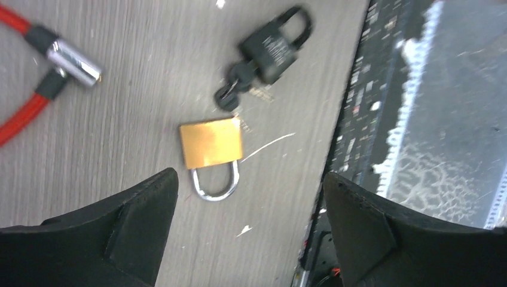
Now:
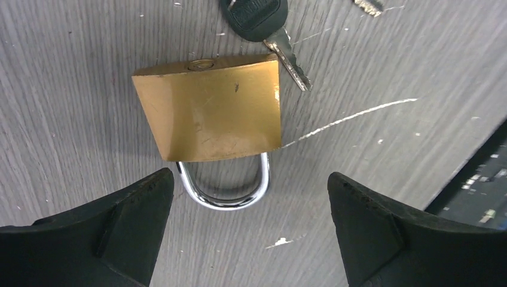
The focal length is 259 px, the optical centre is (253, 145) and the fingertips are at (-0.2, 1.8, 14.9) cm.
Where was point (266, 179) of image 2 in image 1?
[236, 179]
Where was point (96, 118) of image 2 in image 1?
[151, 151]
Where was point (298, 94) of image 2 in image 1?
[246, 134]
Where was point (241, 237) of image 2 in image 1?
[222, 227]
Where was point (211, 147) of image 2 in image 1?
[211, 158]
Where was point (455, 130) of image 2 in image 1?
[314, 147]
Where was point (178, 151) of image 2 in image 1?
[195, 161]
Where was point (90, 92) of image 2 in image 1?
[152, 137]
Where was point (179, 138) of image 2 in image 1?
[196, 154]
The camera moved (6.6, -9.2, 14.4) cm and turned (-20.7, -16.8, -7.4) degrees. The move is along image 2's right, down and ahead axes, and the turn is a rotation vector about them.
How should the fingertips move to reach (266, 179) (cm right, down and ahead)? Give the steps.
Same point in image 1: (236, 179)
Lens distortion: small
Corrected for the turn = (236, 179) rotated by (20.7, 16.8, 7.4) degrees = (316, 86)
Disparity in y = 86 - 179 = -93 px
Pixels from centre = 86 - 145 = -59 px
Depth = (focal length * move down - pixels from centre * move ahead) / disparity = (259 * (-9.2) - (-59) * 14.4) / (-93) = (-2382.8 - (-849.6)) / (-93) = -1533.2 / (-93) = 16.5 cm
Right of the camera = (x - centre x) * depth / focal length = (266 - 253) * 16.5 / 259 = 0.8 cm
Down from the camera = (y - centre y) * depth / focal length = (179 - 145) * 16.5 / 259 = 2.2 cm
From the fingertips = (right, down, depth) - fingertips = (0.8, 2.2, 16.5) - (-0.2, 1.8, 14.9) = (1.0, 0.4, 1.6) cm
Between the fingers? maybe
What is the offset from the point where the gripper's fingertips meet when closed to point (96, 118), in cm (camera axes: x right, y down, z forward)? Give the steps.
Same point in image 1: (151, 151)
Lens distortion: small
Corrected for the turn = (151, 151) rotated by (20.7, 16.8, 7.4) degrees = (235, 48)
Disparity in x = 235 - 96 = 139 px
Pixels from centre = 235 - 253 = -18 px
Depth = (focal length * move right - pixels from centre * move ahead) / disparity = (259 * 6.6 - (-18) * 14.4) / 139 = (1709.4 - (-259.2)) / 139 = 1968.6 / 139 = 14.2 cm
Right of the camera = (x - centre x) * depth / focal length = (96 - 253) * 14.2 / 259 = -8.6 cm
Down from the camera = (y - centre y) * depth / focal length = (118 - 145) * 14.2 / 259 = -1.5 cm
From the fingertips = (right, down, depth) - fingertips = (-8.6, -1.5, 14.2) - (-0.2, 1.8, 14.9) = (-8.4, -3.3, -0.7) cm
Between the fingers? no
